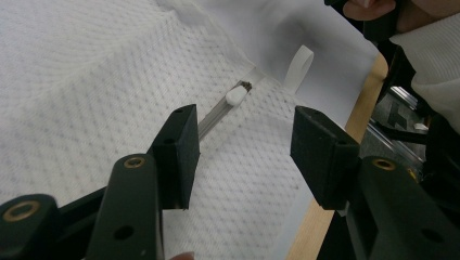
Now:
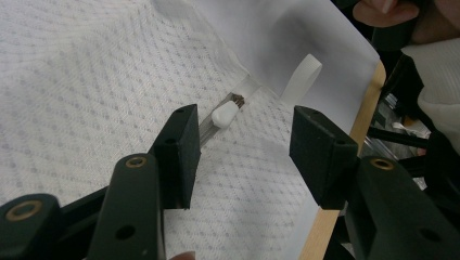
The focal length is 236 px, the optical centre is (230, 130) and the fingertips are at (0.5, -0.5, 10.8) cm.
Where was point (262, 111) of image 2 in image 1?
[266, 94]
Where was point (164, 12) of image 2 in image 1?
[185, 21]
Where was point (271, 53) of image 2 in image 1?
[275, 50]
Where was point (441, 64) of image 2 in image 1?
[423, 48]
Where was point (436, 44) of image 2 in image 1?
[418, 32]
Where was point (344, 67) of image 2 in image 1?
[343, 60]
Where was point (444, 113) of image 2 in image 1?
[433, 91]
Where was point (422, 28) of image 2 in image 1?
[404, 19]
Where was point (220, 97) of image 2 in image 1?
[232, 84]
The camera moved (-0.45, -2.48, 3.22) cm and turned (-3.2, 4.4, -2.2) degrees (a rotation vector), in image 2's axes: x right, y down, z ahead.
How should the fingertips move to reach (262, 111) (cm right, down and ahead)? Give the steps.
In image 1: (266, 94)
Lens distortion: small
Corrected for the turn = (266, 94) rotated by (3.2, -4.4, 2.2) degrees = (250, 82)
Parallax in y = 82 - 111 = -29 px
Pixels from centre = 82 - 130 = -48 px
Depth = (focal length * move down - pixels from centre * move ahead) / parallax = (236 * (-2.48) - (-48) * 3.22) / (-29) = (-585.28 - (-154.56)) / (-29) = -430.72 / (-29) = 14.9 cm
Right of the camera = (x - centre x) * depth / focal length = (262 - 230) * 14.9 / 236 = 2.0 cm
Down from the camera = (y - centre y) * depth / focal length = (111 - 130) * 14.9 / 236 = -1.2 cm
Offset = (right, down, depth) - fingertips = (2.0, -1.2, 14.9) - (0.5, -0.5, 10.8) = (1.5, -0.7, 4.1) cm
Is that point where the fingertips would close? no
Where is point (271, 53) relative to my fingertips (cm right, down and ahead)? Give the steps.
In image 1: (275, 50)
Lens distortion: small
Corrected for the turn = (275, 50) rotated by (3.2, -4.4, 2.2) degrees = (260, 38)
Parallax in y = 38 - 53 = -15 px
Pixels from centre = 38 - 130 = -92 px
Depth = (focal length * move down - pixels from centre * move ahead) / parallax = (236 * (-2.48) - (-92) * 3.22) / (-15) = (-585.28 - (-296.24)) / (-15) = -289.04 / (-15) = 19.3 cm
Right of the camera = (x - centre x) * depth / focal length = (271 - 230) * 19.3 / 236 = 3.4 cm
Down from the camera = (y - centre y) * depth / focal length = (53 - 130) * 19.3 / 236 = -6.3 cm
Offset = (right, down, depth) - fingertips = (3.4, -6.3, 19.3) - (0.5, -0.5, 10.8) = (2.9, -5.8, 8.5) cm
Is that point where the fingertips would close? no
